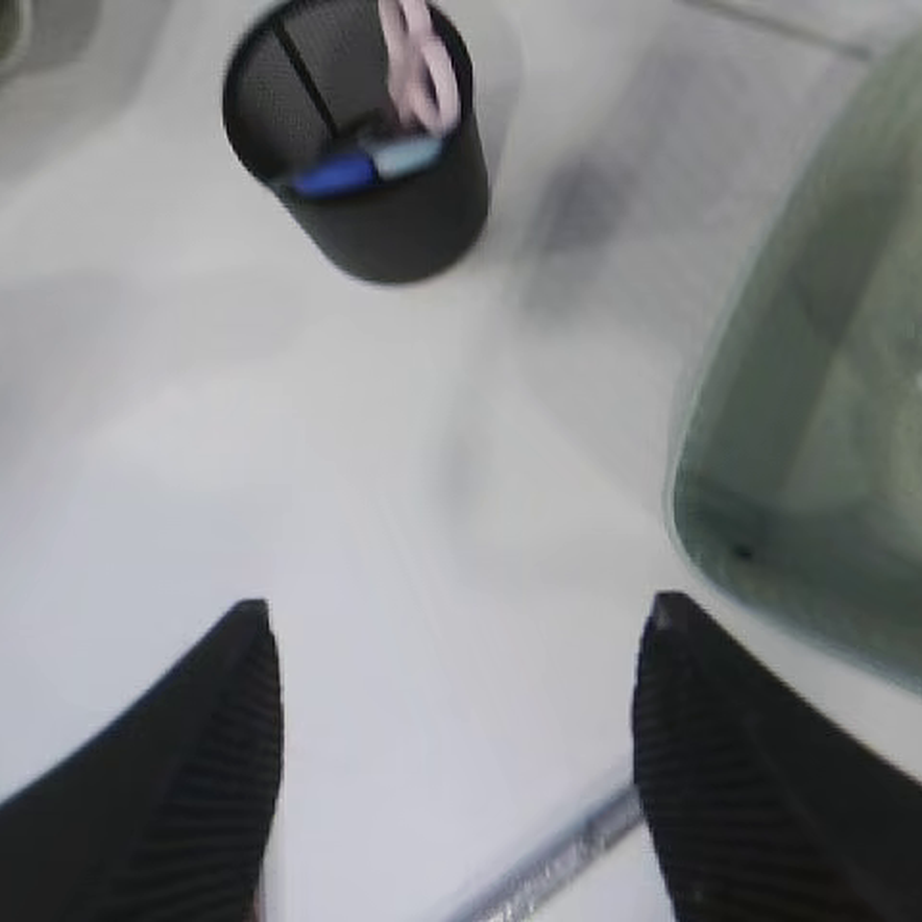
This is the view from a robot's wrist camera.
Based on the image, should the gripper go left or right to approach the silver glue stick near (554, 865)? right
Should the gripper move down or up in the image if it needs to back off from the silver glue stick near (554, 865)? up
